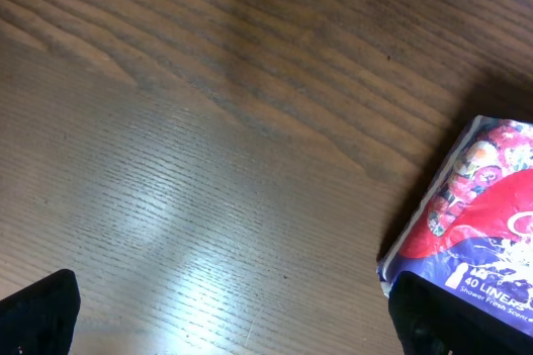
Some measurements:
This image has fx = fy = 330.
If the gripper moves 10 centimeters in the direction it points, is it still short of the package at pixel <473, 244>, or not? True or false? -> False
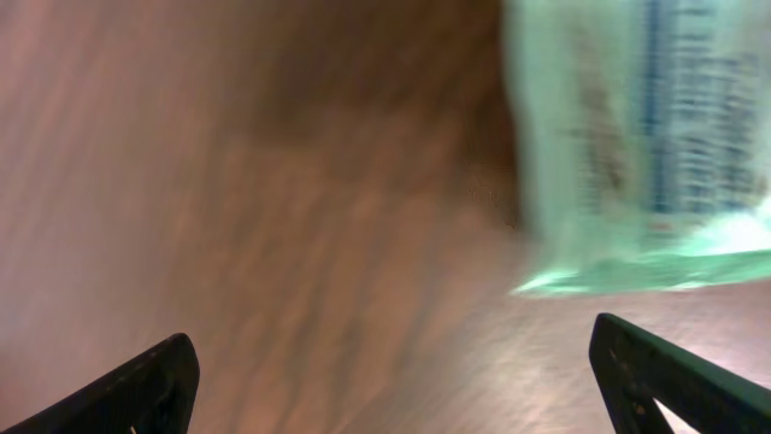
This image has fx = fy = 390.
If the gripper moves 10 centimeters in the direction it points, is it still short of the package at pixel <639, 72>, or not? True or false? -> False
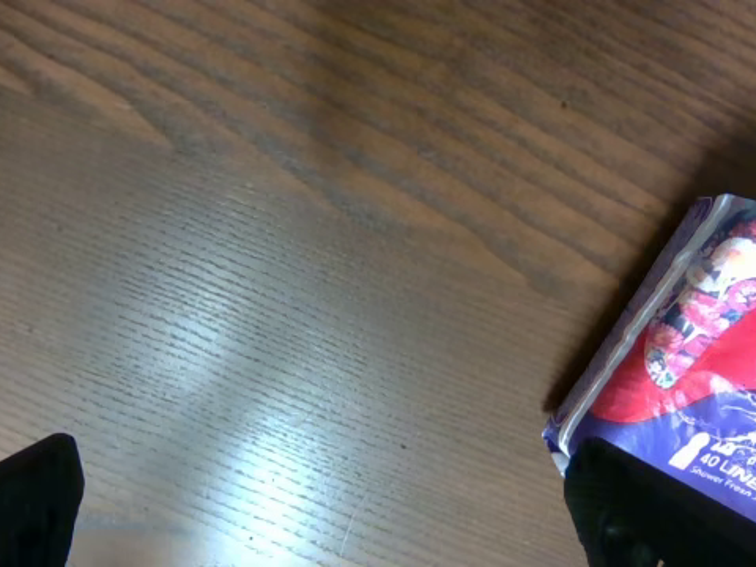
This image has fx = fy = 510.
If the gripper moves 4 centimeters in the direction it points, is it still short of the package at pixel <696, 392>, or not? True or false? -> True
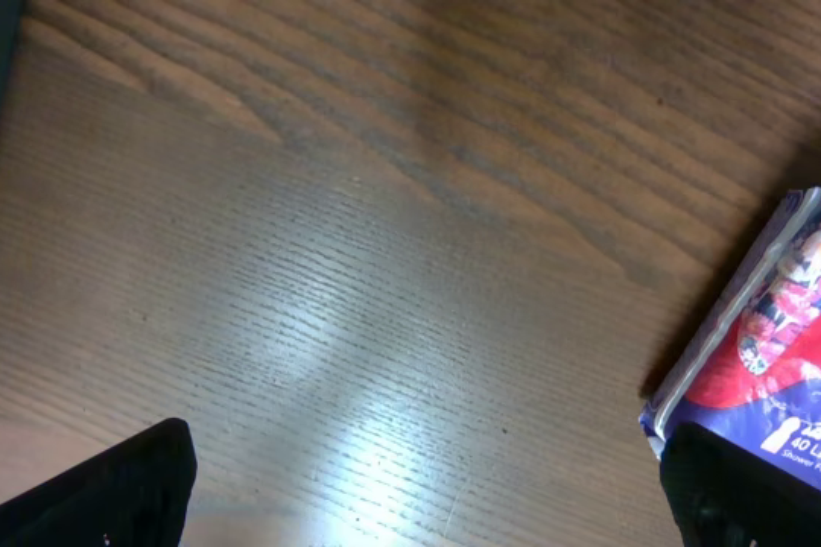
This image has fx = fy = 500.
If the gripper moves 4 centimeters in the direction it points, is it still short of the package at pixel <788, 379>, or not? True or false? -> True
